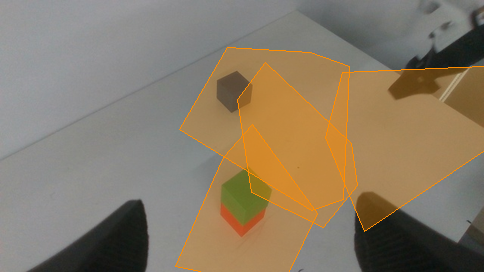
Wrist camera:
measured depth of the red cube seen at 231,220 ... 53.2 centimetres
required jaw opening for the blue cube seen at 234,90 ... 7.2 centimetres
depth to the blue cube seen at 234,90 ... 68.0 centimetres
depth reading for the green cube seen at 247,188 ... 48.3 centimetres
